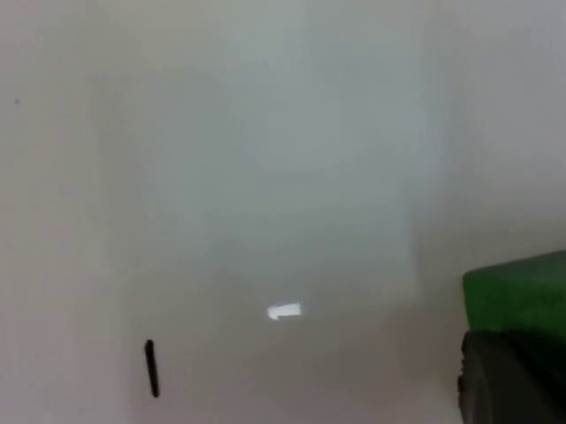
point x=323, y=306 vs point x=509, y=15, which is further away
Point x=509, y=15.
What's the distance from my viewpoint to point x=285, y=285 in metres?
0.135 m.
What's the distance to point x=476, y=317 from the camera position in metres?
0.137 m.
